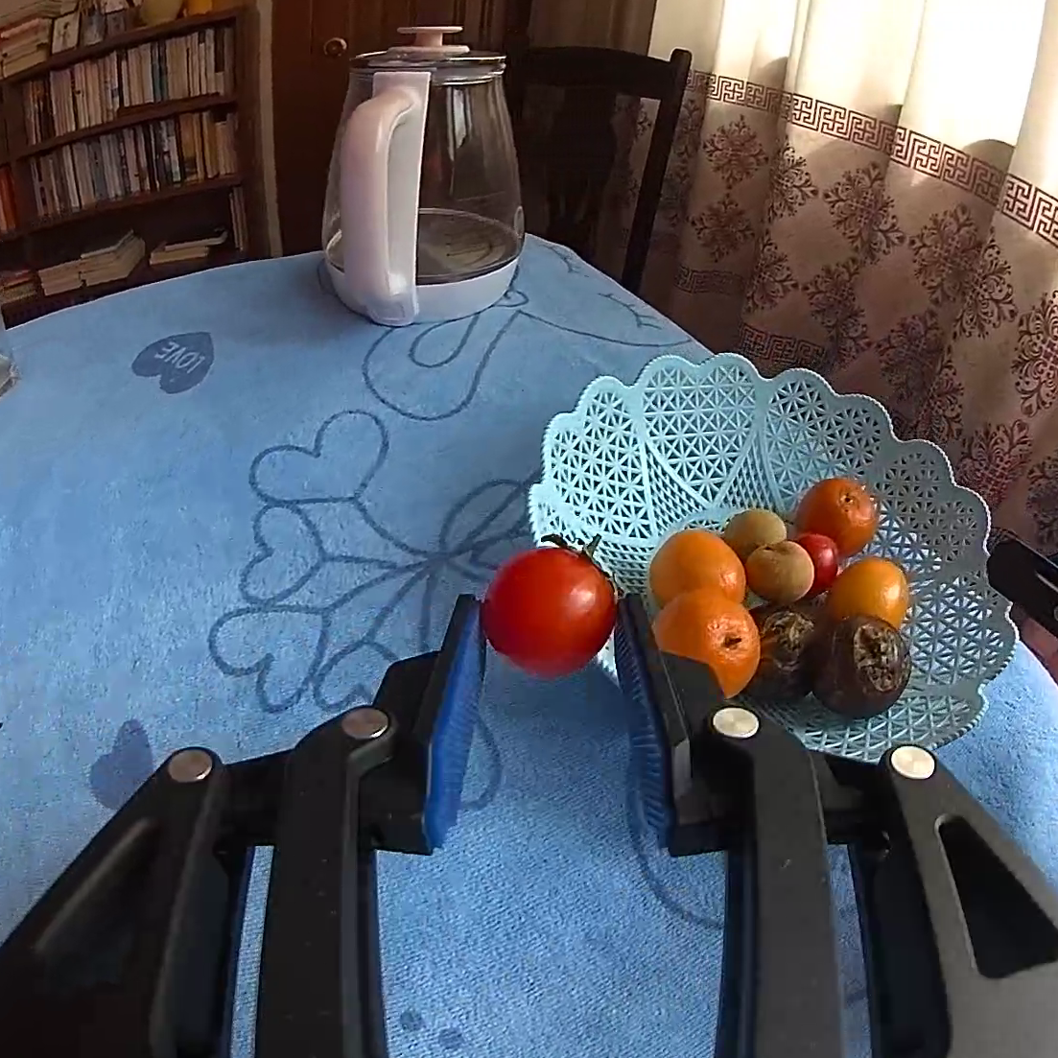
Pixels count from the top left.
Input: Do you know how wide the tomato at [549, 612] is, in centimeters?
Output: 2.6
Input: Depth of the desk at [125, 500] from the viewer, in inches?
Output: 9.7
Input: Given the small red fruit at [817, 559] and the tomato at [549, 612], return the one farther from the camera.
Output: small red fruit
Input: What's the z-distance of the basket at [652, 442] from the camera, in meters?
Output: 0.286
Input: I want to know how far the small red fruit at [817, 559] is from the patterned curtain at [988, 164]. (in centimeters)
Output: 67.7
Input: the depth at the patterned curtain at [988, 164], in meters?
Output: 0.526
